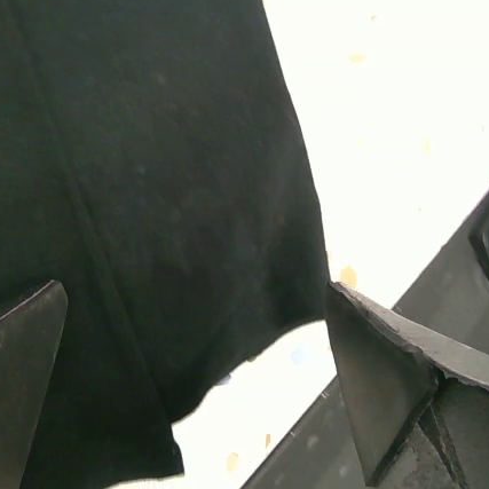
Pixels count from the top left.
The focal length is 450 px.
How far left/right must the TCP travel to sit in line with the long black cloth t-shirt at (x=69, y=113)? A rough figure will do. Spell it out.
Left by four centimetres

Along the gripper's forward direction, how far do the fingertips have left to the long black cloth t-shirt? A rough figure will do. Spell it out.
Five centimetres

